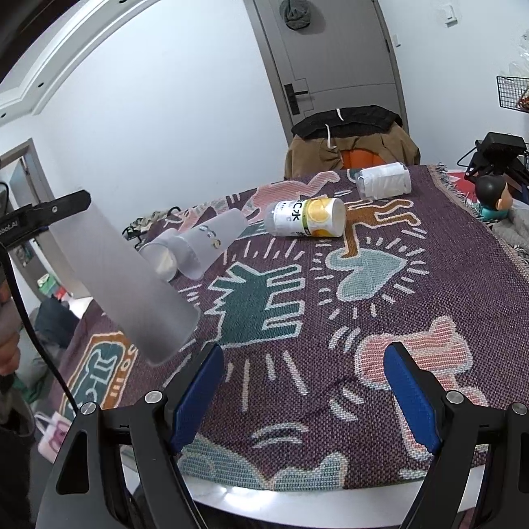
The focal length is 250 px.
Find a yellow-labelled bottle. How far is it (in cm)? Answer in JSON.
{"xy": [307, 218], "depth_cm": 37.8}
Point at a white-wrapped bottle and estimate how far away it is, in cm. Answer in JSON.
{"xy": [384, 179], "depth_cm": 42.9}
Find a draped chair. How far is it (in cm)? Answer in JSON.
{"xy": [351, 143], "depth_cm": 98.1}
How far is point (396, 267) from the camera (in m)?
0.309
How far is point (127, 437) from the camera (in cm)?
5.5
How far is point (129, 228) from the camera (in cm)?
178.4
